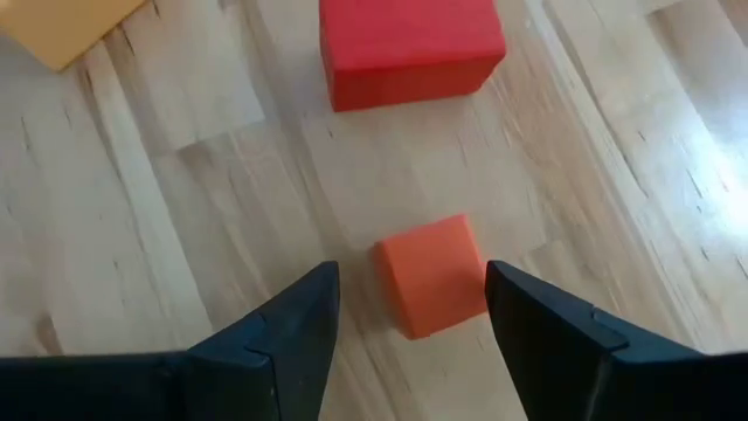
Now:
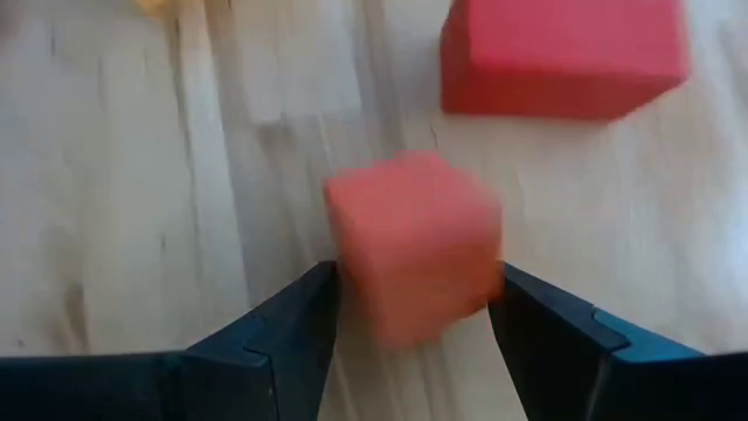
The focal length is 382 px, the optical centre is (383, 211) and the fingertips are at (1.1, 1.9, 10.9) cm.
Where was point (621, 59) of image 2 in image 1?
[457, 43]
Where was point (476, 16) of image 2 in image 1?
[333, 29]
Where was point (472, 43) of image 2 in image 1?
[334, 53]
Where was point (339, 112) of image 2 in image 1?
[246, 127]
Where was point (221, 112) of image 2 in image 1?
[144, 147]
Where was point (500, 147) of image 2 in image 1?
[388, 133]
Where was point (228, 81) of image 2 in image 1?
[145, 119]
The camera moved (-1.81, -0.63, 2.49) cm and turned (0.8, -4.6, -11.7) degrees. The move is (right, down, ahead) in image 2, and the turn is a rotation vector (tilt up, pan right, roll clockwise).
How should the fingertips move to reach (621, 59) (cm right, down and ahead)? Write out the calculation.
In image 1: (457, 43)
Lens distortion: small
With the camera's turn undone = (457, 43) rotated by (-0.8, 4.6, 11.7) degrees = (522, 67)
Disparity in x = 522 - 621 = -99 px
Pixels from centre = 522 - 383 = 139 px
Depth = (focal length * move right - pixels from centre * move ahead) / disparity = (382 * (-1.81) - 139 * 2.49) / (-99) = (-691.42 - 346.11) / (-99) = -1037.53 / (-99) = 10.5 cm
Right of the camera = (x - centre x) * depth / focal length = (621 - 383) * 10.5 / 382 = 6.5 cm
Down from the camera = (y - centre y) * depth / focal length = (59 - 211) * 10.5 / 382 = -4.2 cm
From the fingertips = (right, down, depth) - fingertips = (6.5, -4.2, 10.5) - (1.1, 1.9, 10.9) = (5.4, -6.1, -0.4) cm
Between the fingers? no
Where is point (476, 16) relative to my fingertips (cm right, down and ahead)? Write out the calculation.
In image 1: (333, 29)
Lens distortion: small
With the camera's turn undone = (333, 29) rotated by (-0.8, 4.6, 11.7) degrees = (401, 33)
Disparity in x = 401 - 476 = -75 px
Pixels from centre = 401 - 383 = 18 px
Depth = (focal length * move right - pixels from centre * move ahead) / disparity = (382 * (-1.81) - 18 * 2.49) / (-75) = (-691.42 - 44.82) / (-75) = -736.24 / (-75) = 9.8 cm
Right of the camera = (x - centre x) * depth / focal length = (476 - 383) * 9.8 / 382 = 2.4 cm
Down from the camera = (y - centre y) * depth / focal length = (16 - 211) * 9.8 / 382 = -5.0 cm
From the fingertips = (right, down, depth) - fingertips = (2.4, -5.0, 9.8) - (1.1, 1.9, 10.9) = (1.3, -6.9, -1.1) cm
Between the fingers? no
